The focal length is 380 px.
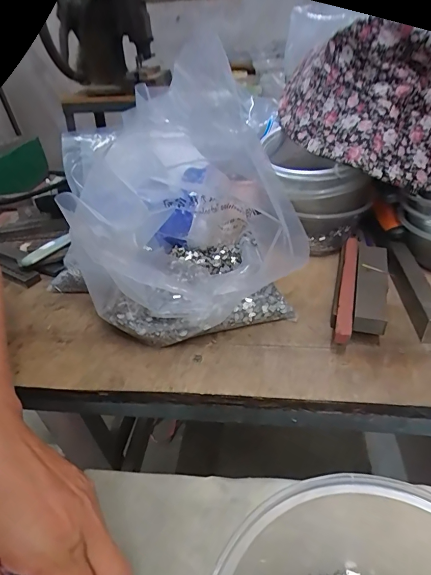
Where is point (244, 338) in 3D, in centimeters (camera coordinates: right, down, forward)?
(2.5, 4.4, 32.8)

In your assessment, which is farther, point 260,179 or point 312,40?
point 312,40

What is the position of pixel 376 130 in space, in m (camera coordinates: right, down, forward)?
(0.136, -0.133, 0.323)

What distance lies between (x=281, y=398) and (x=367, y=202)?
21.1 centimetres

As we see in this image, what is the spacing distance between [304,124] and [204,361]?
25.2 centimetres

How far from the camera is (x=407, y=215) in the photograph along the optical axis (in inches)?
14.19

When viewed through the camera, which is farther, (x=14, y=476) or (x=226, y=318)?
(x=226, y=318)

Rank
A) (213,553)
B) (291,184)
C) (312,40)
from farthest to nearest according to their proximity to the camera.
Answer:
(312,40), (291,184), (213,553)

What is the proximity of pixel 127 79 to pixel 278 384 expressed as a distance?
1.468 meters

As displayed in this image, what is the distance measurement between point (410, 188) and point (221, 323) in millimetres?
212

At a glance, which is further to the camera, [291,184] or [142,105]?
[142,105]

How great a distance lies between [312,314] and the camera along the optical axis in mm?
344

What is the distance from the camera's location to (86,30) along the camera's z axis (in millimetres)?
1386

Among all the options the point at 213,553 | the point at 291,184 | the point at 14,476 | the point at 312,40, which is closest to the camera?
the point at 14,476

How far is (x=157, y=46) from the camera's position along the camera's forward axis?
2021 mm

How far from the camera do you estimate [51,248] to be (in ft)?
1.375

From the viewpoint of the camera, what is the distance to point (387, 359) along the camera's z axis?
11.66 inches

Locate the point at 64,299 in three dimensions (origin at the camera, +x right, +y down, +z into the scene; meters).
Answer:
(-0.153, 0.012, 0.388)

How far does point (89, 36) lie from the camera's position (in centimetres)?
139.4

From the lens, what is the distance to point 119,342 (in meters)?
0.333

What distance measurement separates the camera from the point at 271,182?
37.5 centimetres

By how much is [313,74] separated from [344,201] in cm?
14.1

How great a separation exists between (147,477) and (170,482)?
0.017 metres
